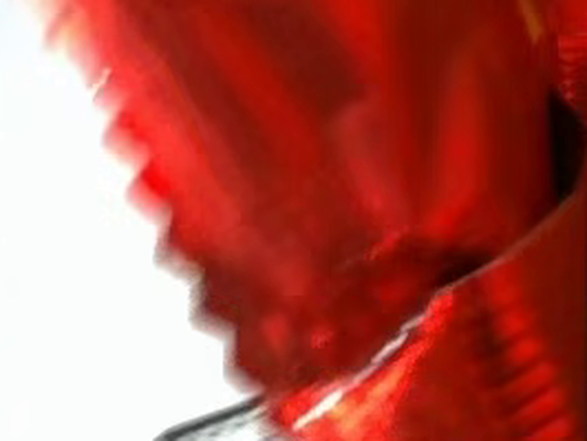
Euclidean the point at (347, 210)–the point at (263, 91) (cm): 1
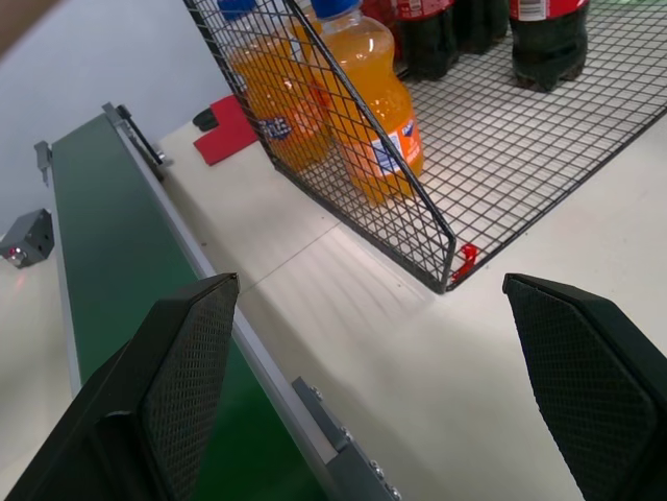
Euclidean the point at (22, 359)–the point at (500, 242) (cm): 42
